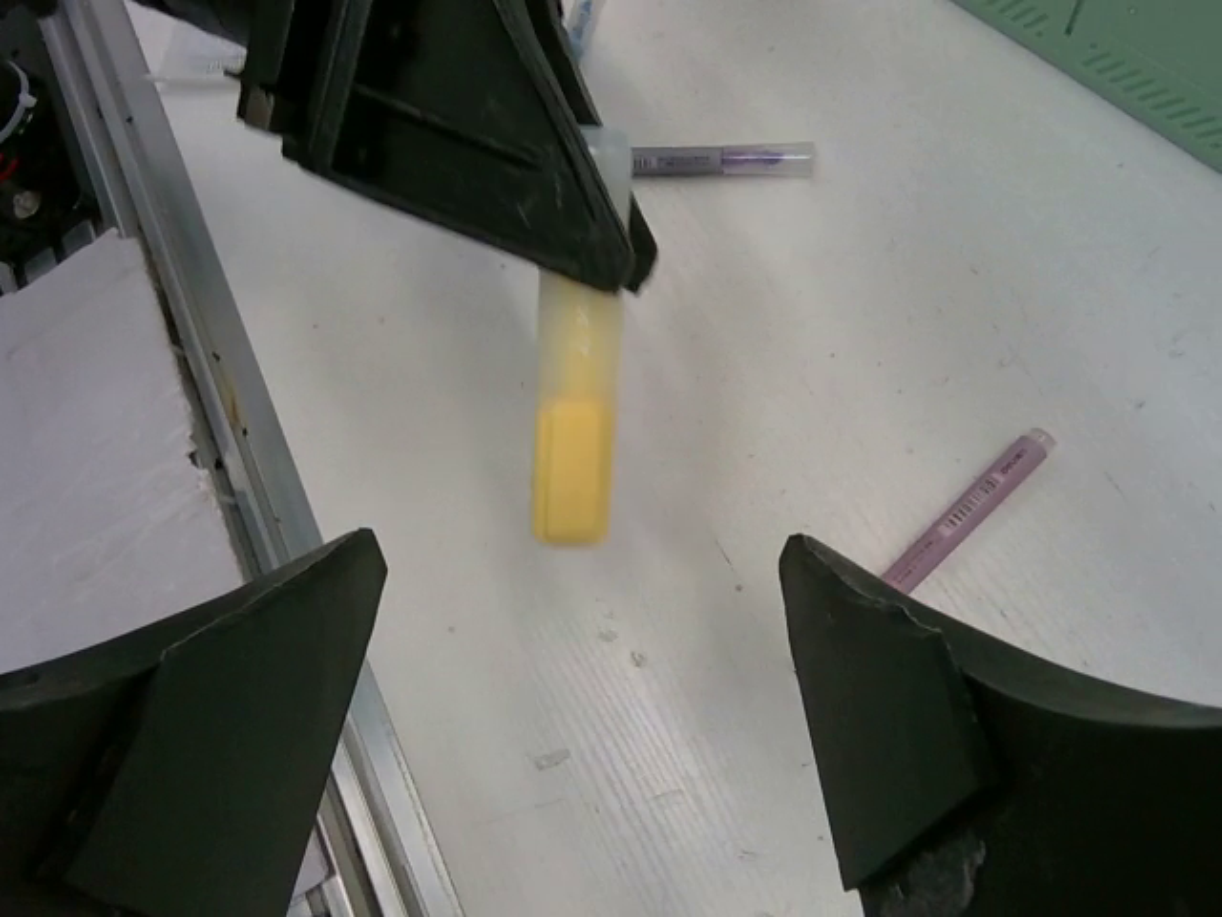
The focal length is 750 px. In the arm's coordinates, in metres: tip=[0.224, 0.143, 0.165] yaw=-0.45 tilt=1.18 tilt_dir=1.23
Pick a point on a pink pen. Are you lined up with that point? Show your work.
Pink pen: at (1020, 459)
Going straight down, the gripper lands at: (691, 619)
Error right in the image ≈ 0.121 m
Error up in the image ≈ 0.053 m
Image right, in the arm's axes = (cos(yaw), sin(yaw)) = (cos(-0.45), sin(-0.45)) = (0.900, -0.435)
Image up, in the arm's axes = (-sin(yaw), cos(yaw)) = (0.435, 0.900)
Move = error right × image right + error up × image up = 0.121 × (0.900, -0.435) + 0.053 × (0.435, 0.900) = (0.132, -0.005) m
Target = tip + move = (0.224, 0.143) + (0.132, -0.005) = (0.356, 0.138) m
Length of the move = √(0.132² + (-0.005)²) = 0.132 m
Lined up (within 0.02 m)? 0.132 ≥ 0.02, so no
